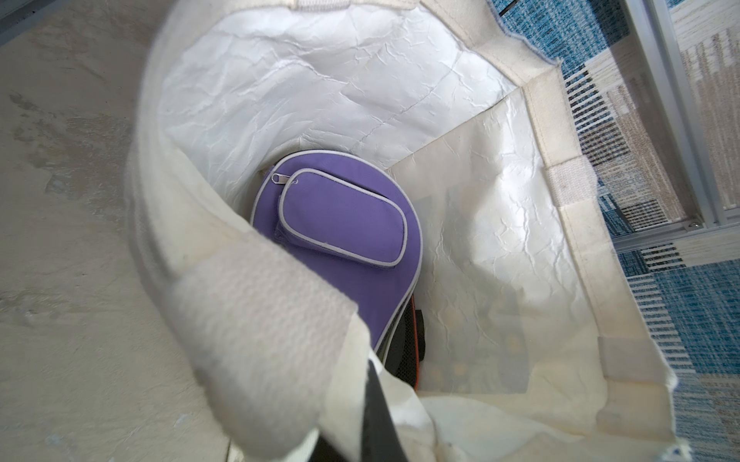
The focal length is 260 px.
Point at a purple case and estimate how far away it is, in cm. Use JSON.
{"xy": [340, 224], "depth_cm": 29.1}
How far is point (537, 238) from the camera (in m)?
0.255
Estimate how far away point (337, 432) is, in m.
0.060
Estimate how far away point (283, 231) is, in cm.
26.2
